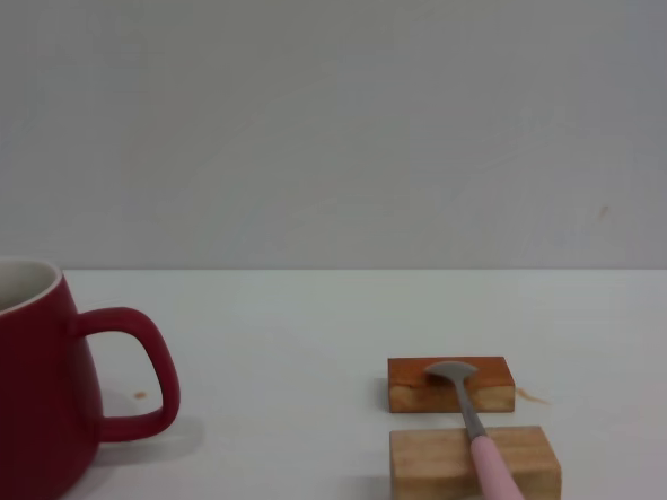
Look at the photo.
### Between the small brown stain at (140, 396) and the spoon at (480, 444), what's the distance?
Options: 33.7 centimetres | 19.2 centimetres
19.2 centimetres

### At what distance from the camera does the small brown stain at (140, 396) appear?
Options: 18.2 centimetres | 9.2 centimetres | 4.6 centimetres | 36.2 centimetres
36.2 centimetres

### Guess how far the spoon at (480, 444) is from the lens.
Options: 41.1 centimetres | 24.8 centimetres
24.8 centimetres

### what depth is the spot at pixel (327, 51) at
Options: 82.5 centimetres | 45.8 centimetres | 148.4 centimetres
45.8 centimetres

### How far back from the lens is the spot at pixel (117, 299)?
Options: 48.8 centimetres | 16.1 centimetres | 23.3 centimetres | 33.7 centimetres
48.8 centimetres

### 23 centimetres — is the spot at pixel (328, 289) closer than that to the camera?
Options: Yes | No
No

